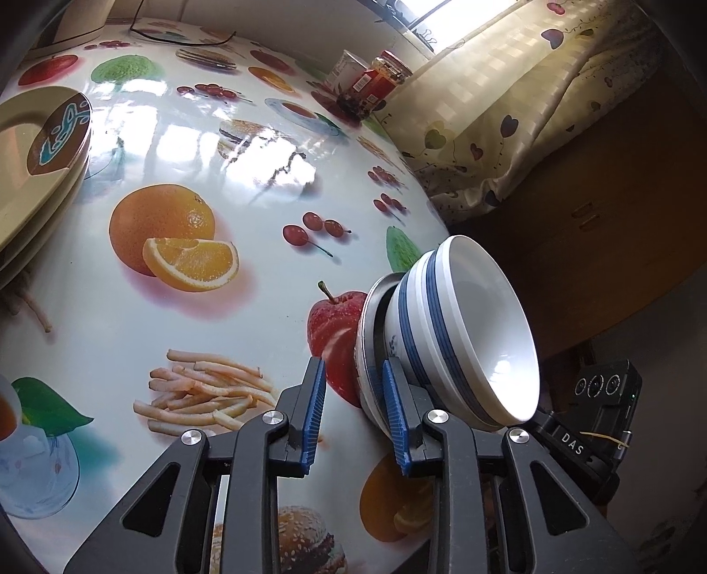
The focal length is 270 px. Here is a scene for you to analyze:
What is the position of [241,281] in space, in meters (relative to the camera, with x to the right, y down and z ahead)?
(-0.061, -0.008, 0.141)

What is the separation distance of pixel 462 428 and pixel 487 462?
14mm

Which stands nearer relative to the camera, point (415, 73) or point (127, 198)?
point (127, 198)

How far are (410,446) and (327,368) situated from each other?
0.299 feet

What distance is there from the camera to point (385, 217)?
287 mm

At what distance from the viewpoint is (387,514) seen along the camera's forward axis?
12.8cm

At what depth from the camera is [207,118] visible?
0.562 ft

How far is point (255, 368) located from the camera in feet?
0.412

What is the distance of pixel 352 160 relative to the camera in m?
0.305

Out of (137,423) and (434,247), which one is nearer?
(137,423)

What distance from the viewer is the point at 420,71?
454 mm

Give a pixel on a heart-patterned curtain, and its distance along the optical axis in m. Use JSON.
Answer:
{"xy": [508, 110], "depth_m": 0.474}

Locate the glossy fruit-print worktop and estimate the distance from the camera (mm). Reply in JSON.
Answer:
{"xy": [186, 177], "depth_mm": 140}

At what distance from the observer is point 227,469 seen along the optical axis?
0.200 ft

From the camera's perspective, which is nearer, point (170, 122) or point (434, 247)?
point (170, 122)

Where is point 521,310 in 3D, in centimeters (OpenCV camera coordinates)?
(12.1, 1.0, 16.6)

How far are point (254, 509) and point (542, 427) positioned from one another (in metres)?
0.184

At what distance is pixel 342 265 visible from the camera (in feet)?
0.667

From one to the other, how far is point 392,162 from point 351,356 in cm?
34.3
